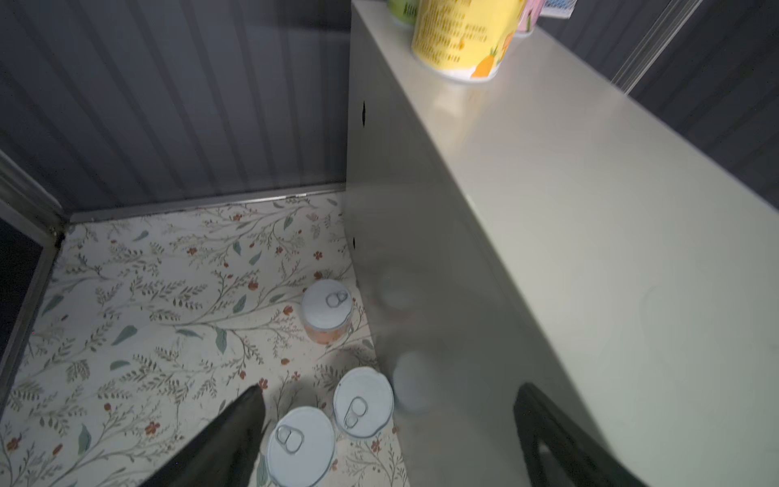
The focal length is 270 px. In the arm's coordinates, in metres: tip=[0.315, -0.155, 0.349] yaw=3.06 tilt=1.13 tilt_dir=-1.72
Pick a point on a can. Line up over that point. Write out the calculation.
Can: pixel (463, 31)
Where the gripper would land: (352, 452)
Gap right in the picture ≈ 0.047 m
Gap up in the picture ≈ 0.200 m
Picture right, in the arm's axes = (cos(yaw), sin(yaw)) = (cos(3.06), sin(3.06)) = (-0.997, 0.082)
Picture up, in the arm's axes = (-sin(yaw), cos(yaw)) = (-0.082, -0.997)
Move = gap right × picture right + gap up × picture up = 0.047 × (-0.997, 0.082) + 0.200 × (-0.082, -0.997) = (-0.063, -0.196) m
Target = tip + move = (0.315, -0.155) + (-0.063, -0.196) = (0.252, -0.351) m
Distance to move = √((-0.063)² + (-0.196)²) = 0.206 m
Lined up to begin with (within 0.02 m)? 0.206 ≥ 0.02, so no
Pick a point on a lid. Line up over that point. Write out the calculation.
Lid: pixel (301, 442)
Where the gripper would land: (352, 452)
Gap right in the picture ≈ -0.060 m
Gap up in the picture ≈ 0.007 m
Picture right, in the arm's axes = (cos(yaw), sin(yaw)) = (cos(3.06), sin(3.06)) = (-0.997, 0.082)
Picture up, in the arm's axes = (-sin(yaw), cos(yaw)) = (-0.082, -0.997)
Move = gap right × picture right + gap up × picture up = -0.060 × (-0.997, 0.082) + 0.007 × (-0.082, -0.997) = (0.059, -0.012) m
Target = tip + move = (0.315, -0.155) + (0.059, -0.012) = (0.374, -0.167) m
Distance to move = √(0.059² + (-0.012)²) = 0.060 m
Lined up to begin with (within 0.02 m)? 0.060 ≥ 0.02, so no
